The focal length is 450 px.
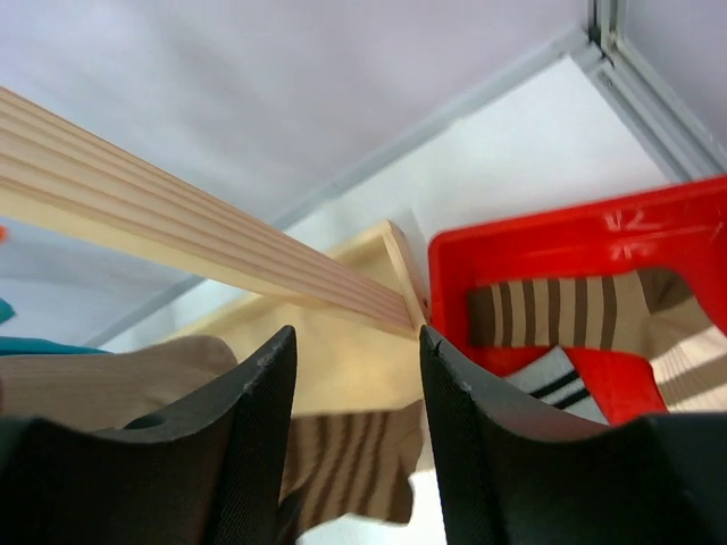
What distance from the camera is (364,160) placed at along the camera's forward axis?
2.098 ft

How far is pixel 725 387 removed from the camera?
380 millimetres

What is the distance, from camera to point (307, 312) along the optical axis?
1.982 feet

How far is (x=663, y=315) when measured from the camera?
1.343ft

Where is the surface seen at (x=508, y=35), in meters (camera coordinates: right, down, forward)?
(0.176, -0.285, 0.528)

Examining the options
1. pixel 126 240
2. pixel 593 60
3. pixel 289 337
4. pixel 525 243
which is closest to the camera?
pixel 289 337

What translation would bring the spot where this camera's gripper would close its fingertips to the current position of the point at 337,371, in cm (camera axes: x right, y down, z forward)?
(-2.8, 10.3, 41.1)

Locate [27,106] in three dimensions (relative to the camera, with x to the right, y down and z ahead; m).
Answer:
(-0.124, -0.062, 0.163)

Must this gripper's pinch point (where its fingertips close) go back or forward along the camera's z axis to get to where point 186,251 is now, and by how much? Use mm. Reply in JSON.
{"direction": "forward", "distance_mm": 63}

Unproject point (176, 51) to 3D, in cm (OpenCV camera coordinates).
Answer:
(-17.6, -21.2, 41.9)

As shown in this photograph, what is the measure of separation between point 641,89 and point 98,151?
0.57 metres

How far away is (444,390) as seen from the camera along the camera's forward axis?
0.10m

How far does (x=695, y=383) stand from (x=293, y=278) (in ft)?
1.20

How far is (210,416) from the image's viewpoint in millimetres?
77

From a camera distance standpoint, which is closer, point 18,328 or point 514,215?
point 514,215

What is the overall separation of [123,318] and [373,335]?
0.51 meters

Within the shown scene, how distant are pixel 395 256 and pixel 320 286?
8.04 inches

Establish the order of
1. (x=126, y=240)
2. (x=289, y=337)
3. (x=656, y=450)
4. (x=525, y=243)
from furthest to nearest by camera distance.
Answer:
(x=525, y=243) > (x=126, y=240) > (x=289, y=337) > (x=656, y=450)

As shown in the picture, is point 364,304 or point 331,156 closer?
point 364,304

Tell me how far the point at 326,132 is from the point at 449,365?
1.684 ft

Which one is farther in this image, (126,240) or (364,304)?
(364,304)

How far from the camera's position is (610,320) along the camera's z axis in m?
0.43

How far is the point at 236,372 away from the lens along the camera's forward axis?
0.10m

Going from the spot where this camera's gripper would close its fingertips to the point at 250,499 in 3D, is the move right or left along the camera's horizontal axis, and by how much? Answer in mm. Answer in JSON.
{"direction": "left", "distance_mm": 20}

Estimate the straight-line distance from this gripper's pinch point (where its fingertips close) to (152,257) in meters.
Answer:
0.12

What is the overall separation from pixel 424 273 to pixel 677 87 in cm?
34.3

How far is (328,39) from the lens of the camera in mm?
458
